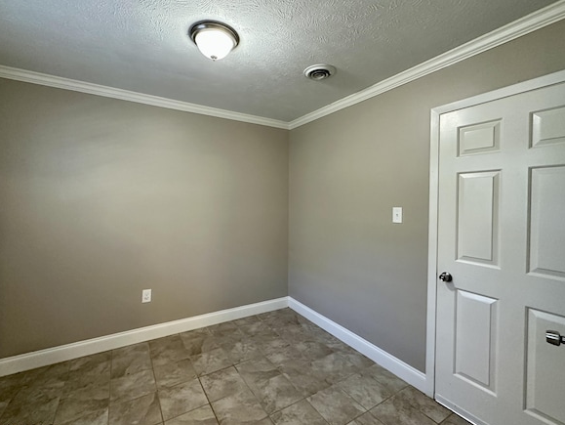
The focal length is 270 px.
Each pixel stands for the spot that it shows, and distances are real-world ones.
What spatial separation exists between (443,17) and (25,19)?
2326 millimetres

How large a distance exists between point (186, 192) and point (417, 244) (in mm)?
2152

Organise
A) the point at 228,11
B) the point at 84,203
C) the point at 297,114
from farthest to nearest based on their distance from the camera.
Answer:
the point at 297,114, the point at 84,203, the point at 228,11

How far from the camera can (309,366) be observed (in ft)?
7.22

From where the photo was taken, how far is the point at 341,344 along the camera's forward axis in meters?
2.55

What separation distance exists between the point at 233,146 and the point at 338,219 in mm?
1400

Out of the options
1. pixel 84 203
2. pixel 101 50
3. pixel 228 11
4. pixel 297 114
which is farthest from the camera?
pixel 297 114

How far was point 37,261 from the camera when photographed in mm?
2064

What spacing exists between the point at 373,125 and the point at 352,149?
278 millimetres

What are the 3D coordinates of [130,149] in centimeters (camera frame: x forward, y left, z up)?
(241, 141, 58)

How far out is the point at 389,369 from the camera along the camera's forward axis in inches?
85.8

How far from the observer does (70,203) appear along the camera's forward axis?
2174mm

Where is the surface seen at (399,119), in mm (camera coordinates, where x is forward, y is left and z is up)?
(2150, -914, 726)

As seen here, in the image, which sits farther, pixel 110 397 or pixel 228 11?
pixel 110 397

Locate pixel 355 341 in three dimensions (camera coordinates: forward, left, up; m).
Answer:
(2.48, -0.67, -1.20)

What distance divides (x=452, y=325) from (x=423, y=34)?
6.07 ft

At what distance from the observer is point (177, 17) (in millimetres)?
1465

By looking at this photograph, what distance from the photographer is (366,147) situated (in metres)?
2.40

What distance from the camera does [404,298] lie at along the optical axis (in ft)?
6.92

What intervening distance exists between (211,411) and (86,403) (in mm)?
855

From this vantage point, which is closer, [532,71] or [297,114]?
[532,71]

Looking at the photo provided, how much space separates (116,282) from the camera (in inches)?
93.3

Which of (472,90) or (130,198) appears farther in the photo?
(130,198)
